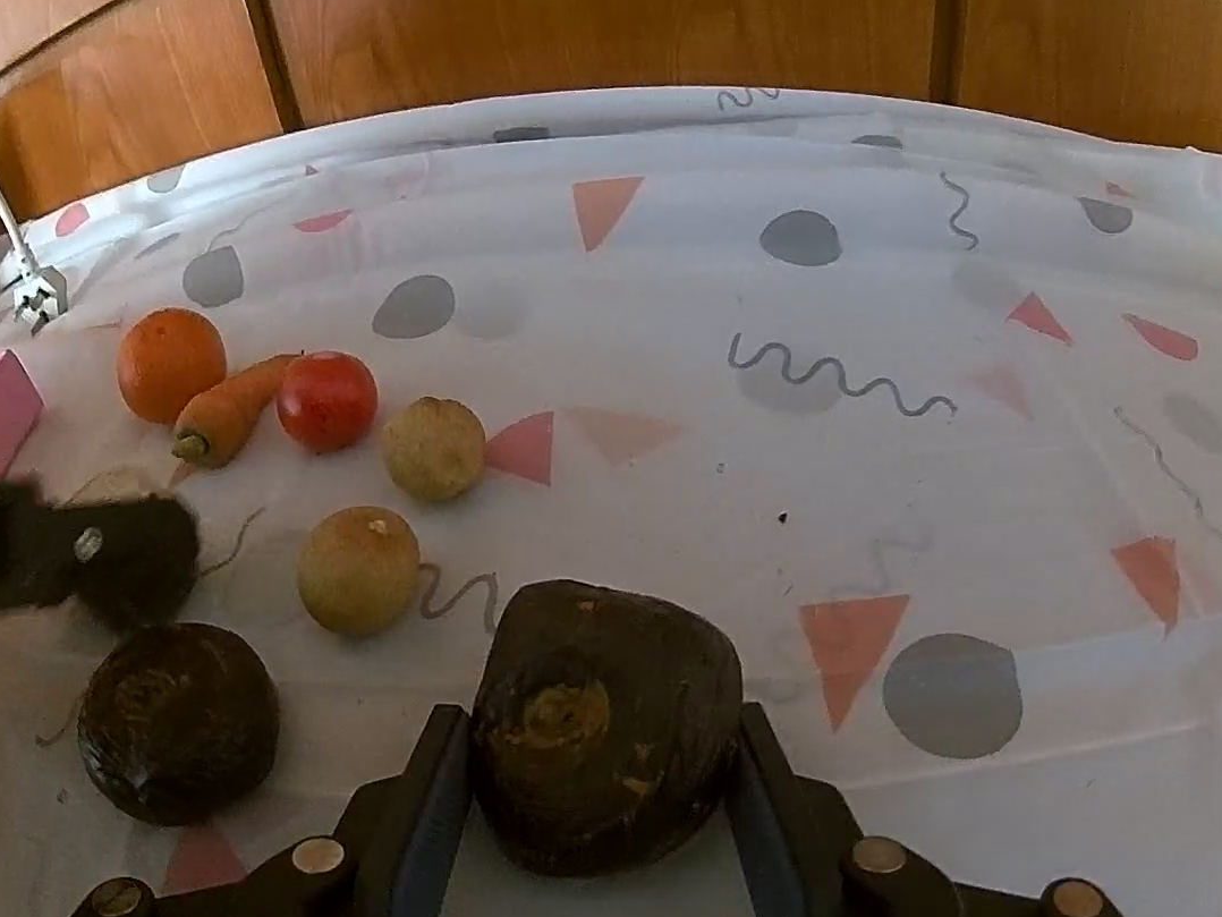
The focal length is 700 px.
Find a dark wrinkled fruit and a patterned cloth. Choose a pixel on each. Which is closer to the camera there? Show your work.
Dark wrinkled fruit: pixel (607, 709), depth: about 10.1 cm
Patterned cloth: pixel (1047, 478), depth: about 15.6 cm
Depths: 10.1 < 15.6
Answer: dark wrinkled fruit
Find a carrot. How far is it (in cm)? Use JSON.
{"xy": [215, 423], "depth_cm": 18.0}
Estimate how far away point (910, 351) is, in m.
0.192
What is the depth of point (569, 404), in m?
0.189
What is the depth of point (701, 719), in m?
0.100
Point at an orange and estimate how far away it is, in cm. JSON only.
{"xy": [171, 356], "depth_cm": 18.6}
